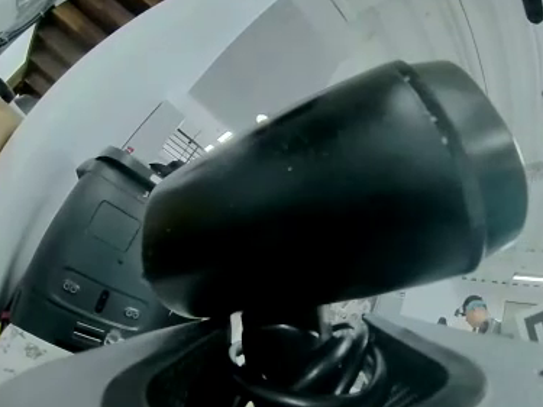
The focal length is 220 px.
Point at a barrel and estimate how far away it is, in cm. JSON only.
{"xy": [329, 187], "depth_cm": 6.8}
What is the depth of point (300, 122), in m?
0.07
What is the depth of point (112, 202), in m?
0.59
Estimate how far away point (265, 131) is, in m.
0.08
